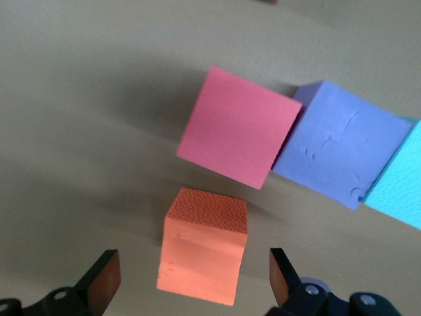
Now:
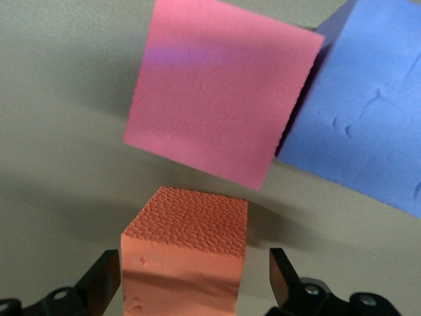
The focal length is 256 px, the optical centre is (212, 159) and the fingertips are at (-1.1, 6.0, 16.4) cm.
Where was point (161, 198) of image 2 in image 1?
[185, 195]
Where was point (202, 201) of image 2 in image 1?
[214, 199]
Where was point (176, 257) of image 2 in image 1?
[203, 233]
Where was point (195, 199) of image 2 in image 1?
[208, 197]
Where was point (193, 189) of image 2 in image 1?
[206, 191]
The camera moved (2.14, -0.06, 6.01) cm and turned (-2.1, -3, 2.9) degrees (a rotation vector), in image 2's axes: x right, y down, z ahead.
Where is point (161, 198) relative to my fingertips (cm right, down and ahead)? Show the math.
Same point in image 1: (185, 195)
Lens distortion: small
Without the rotation = (185, 195) rotated by (2.1, 3, -2.9) degrees = (200, 186)
Parallax in x = 200 - 161 = 39 px
Pixels from centre = 200 - 212 = -12 px
Depth = (focal length * move right - pixels from centre * move ahead) / parallax = (256 * 2.14 - (-12) * 6.01) / 39 = (547.84 - (-72.12)) / 39 = 619.96 / 39 = 15.9 cm
Right of the camera = (x - centre x) * depth / focal length = (161 - 212) * 15.9 / 256 = -3.2 cm
Down from the camera = (y - centre y) * depth / focal length = (198 - 159) * 15.9 / 256 = 2.4 cm
From the fingertips = (right, down, depth) - fingertips = (-3.2, 2.4, 15.9) - (-1.1, 6.0, 16.4) = (-2.1, -3.6, -0.5) cm
Between the fingers? no
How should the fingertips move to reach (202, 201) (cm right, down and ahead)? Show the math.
Same point in image 1: (214, 199)
Lens distortion: small
Without the rotation = (214, 199) rotated by (2.1, 3, -2.9) degrees = (229, 189)
Parallax in x = 229 - 202 = 27 px
Pixels from centre = 229 - 212 = 17 px
Depth = (focal length * move right - pixels from centre * move ahead) / parallax = (256 * 2.14 - 17 * 6.01) / 27 = (547.84 - 102.17) / 27 = 445.67 / 27 = 16.5 cm
Right of the camera = (x - centre x) * depth / focal length = (202 - 212) * 16.5 / 256 = -0.6 cm
Down from the camera = (y - centre y) * depth / focal length = (201 - 159) * 16.5 / 256 = 2.7 cm
From the fingertips = (right, down, depth) - fingertips = (-0.6, 2.7, 16.5) - (-1.1, 6.0, 16.4) = (0.5, -3.3, 0.1) cm
Between the fingers? no
